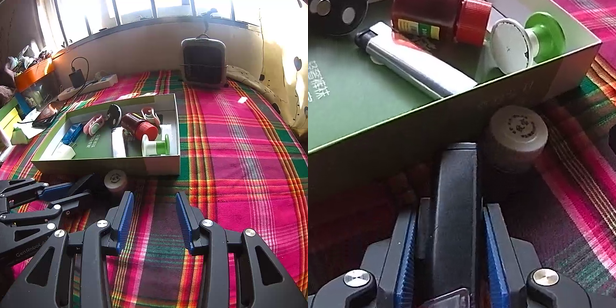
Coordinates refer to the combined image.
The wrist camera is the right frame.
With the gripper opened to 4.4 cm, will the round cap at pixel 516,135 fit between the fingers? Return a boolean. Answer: True
